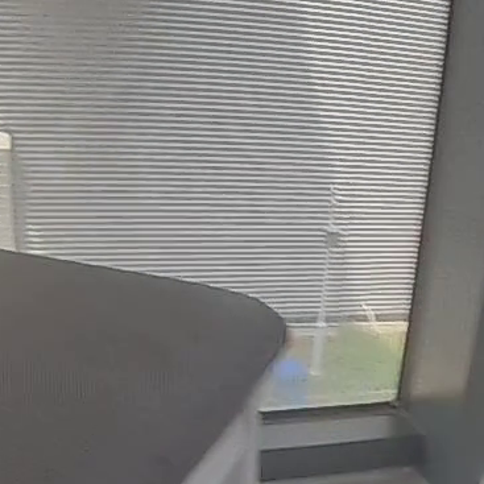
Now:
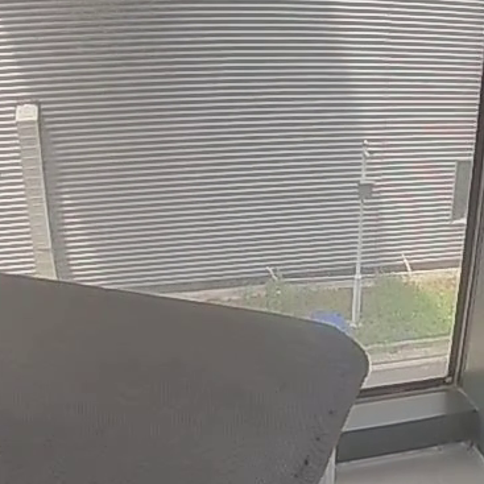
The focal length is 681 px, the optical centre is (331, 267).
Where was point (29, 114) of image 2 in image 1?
[1, 142]
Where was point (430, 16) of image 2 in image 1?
[397, 64]
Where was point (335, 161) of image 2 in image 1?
[302, 207]
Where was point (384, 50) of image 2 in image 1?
[353, 101]
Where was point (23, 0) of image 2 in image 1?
[3, 29]
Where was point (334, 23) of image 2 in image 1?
[306, 70]
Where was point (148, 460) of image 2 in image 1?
[50, 393]
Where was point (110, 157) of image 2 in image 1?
[73, 173]
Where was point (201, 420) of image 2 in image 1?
[111, 367]
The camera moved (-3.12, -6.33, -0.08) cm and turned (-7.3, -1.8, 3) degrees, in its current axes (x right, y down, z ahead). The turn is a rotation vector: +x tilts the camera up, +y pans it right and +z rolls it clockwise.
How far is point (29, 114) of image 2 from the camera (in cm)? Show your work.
Match in image 1: (1, 142)
Lens distortion: too large to triangulate
Estimated depth ≈ 68.8 cm
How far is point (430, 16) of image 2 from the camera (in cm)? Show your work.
Match in image 1: (397, 64)
Lens distortion: too large to triangulate
Estimated depth ≈ 77.3 cm
